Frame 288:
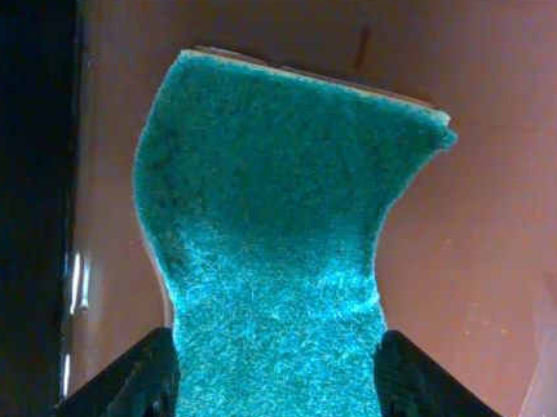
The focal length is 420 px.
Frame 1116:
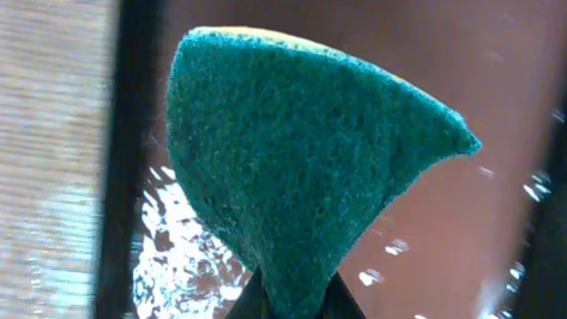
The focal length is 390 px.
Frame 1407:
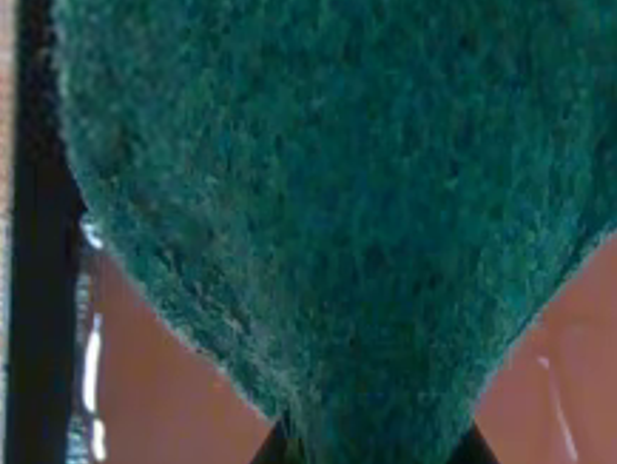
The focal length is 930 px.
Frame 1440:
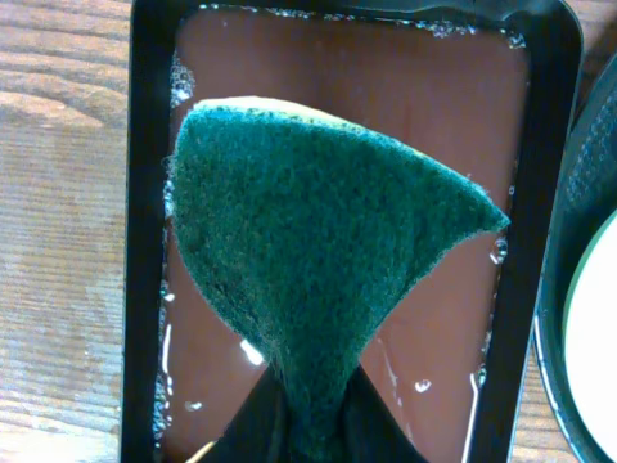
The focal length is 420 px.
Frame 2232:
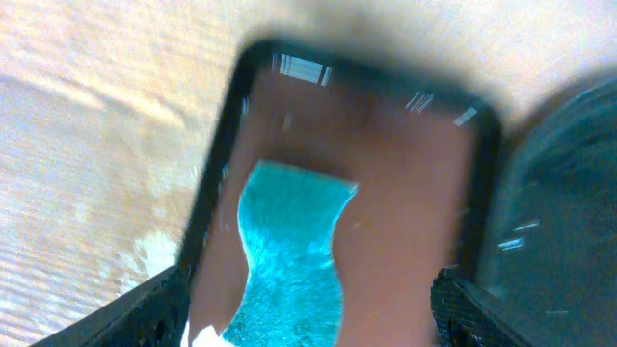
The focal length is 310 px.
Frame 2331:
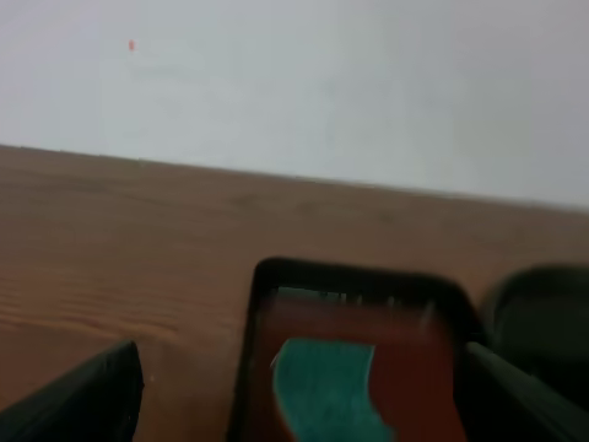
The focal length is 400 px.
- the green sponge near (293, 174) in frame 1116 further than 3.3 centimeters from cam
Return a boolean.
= True
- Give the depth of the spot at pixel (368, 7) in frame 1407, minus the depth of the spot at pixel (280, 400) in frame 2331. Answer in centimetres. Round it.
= -20
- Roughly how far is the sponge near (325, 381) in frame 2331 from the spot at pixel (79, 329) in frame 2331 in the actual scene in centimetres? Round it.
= 20
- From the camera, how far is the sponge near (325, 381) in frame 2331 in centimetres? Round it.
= 29
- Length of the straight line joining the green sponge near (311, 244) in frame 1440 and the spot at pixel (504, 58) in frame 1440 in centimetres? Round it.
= 18
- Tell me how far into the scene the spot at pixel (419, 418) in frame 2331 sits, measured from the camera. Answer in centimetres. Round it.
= 27
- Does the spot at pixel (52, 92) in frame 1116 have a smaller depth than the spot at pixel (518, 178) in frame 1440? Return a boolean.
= True
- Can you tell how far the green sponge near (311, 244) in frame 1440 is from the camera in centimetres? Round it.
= 8
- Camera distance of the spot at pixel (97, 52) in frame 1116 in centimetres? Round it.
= 17
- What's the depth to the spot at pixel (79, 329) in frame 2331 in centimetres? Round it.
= 31
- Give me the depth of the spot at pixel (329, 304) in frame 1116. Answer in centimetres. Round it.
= 7
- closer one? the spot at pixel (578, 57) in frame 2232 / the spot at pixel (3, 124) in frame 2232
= spot at pixel (3, 124) in frame 2232
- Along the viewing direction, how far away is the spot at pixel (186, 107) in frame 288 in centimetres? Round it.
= 10
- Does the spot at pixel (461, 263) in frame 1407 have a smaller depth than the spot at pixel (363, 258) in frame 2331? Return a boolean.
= True
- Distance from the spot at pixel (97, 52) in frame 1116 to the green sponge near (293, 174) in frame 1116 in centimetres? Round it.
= 13
